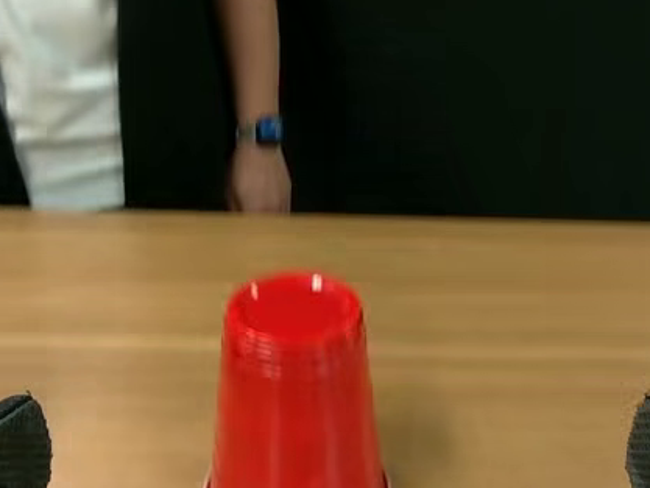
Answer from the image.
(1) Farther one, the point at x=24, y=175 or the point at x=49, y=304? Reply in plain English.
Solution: I'd go with the point at x=24, y=175.
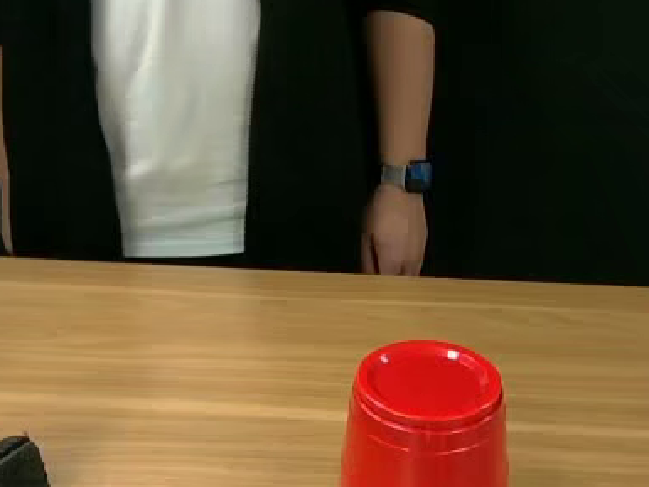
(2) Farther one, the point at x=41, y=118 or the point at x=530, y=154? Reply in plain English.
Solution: I'd go with the point at x=530, y=154.
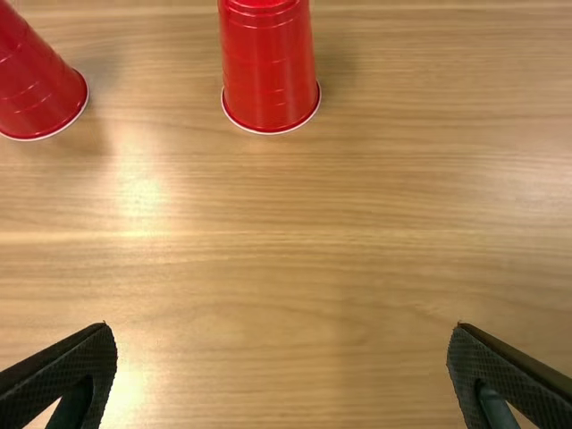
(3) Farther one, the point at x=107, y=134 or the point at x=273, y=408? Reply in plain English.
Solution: I'd go with the point at x=107, y=134.
